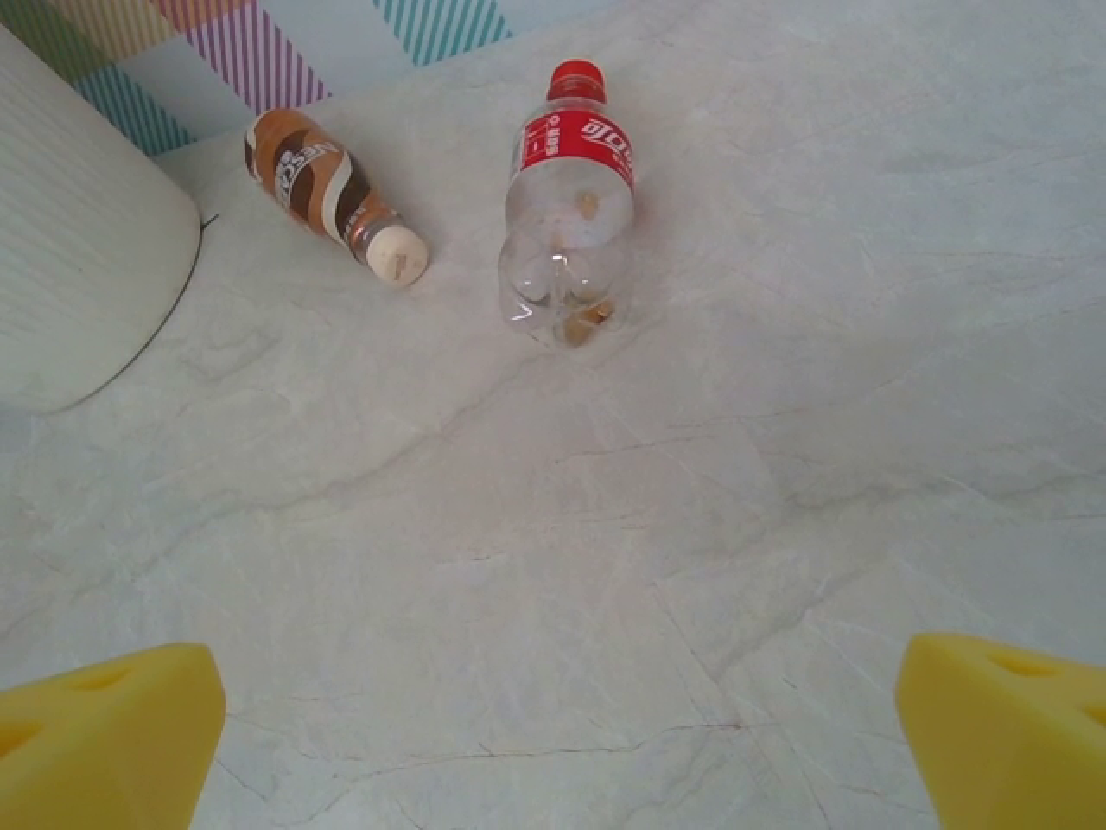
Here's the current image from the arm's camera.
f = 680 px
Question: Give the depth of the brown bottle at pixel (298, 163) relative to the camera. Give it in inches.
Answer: It's 16.1 inches away.

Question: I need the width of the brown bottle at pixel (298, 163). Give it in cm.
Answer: About 4.6 centimetres, judging by the image.

